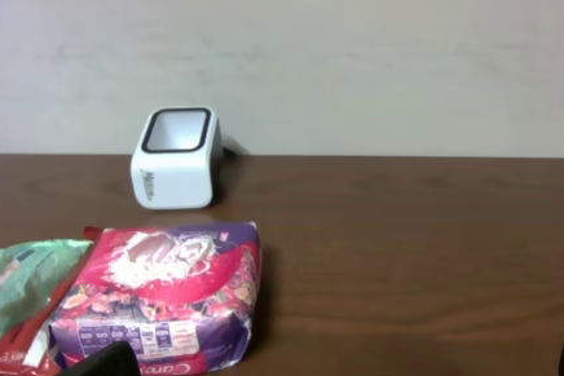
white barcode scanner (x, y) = (176, 158)
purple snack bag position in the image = (170, 300)
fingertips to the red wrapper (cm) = 28.3
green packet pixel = (1, 293)
